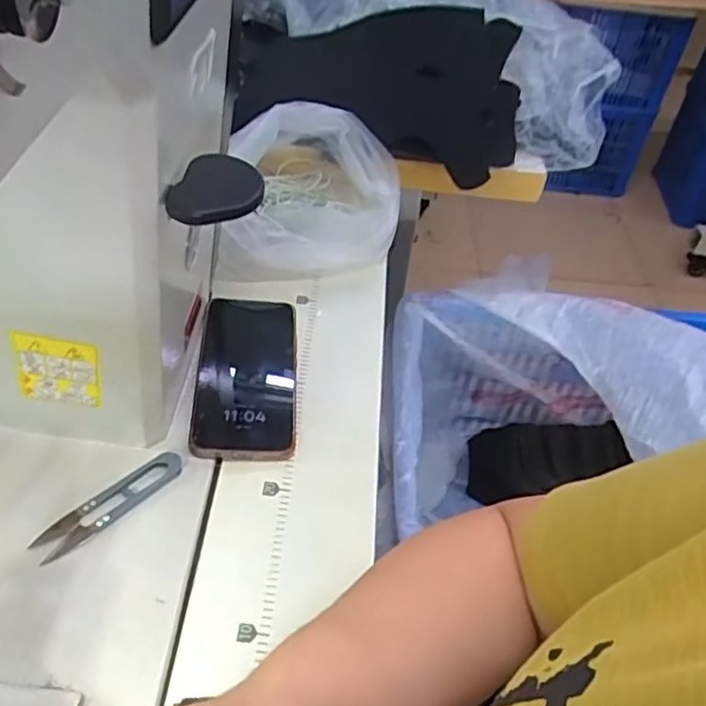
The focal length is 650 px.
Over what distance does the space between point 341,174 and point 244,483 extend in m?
0.360

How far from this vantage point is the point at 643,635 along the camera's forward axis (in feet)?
0.733

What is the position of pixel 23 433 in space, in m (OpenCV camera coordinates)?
(-0.224, 0.055, 0.445)

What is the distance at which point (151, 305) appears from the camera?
37.2 centimetres

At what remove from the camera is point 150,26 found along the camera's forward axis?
0.829 ft

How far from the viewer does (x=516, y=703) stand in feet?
0.782

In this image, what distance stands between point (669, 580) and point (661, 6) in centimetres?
189.9

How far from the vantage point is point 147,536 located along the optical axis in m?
0.414

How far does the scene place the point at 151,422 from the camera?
450 mm

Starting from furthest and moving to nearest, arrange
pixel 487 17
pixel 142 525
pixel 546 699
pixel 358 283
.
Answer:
pixel 487 17
pixel 358 283
pixel 142 525
pixel 546 699

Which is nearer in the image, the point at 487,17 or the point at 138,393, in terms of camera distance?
the point at 138,393

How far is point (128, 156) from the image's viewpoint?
29.7 cm

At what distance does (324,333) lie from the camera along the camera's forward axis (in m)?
0.574

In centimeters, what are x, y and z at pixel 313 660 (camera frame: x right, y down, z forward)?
(-1.5, 11.4, 24.1)

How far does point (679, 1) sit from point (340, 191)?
5.098 ft

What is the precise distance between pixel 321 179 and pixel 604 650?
0.556 meters

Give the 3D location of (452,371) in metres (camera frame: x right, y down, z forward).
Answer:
(0.144, 0.026, 0.949)

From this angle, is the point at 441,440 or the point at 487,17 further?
the point at 441,440

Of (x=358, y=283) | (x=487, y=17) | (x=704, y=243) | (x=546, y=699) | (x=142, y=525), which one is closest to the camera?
(x=546, y=699)

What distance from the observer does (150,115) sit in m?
0.289

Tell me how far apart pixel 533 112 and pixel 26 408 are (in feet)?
1.939

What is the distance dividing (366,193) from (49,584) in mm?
454
